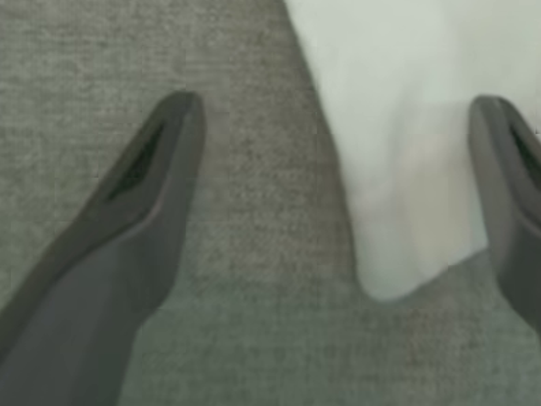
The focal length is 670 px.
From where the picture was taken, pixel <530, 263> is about 8.0 cm away.
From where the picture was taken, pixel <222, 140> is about 10.5 cm away.
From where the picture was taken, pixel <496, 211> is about 8.9 cm away.
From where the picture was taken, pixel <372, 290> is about 10.9 cm away.
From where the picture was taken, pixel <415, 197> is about 10.7 cm away.
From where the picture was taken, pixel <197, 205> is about 10.6 cm away.
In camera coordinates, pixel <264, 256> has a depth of 10.8 cm.
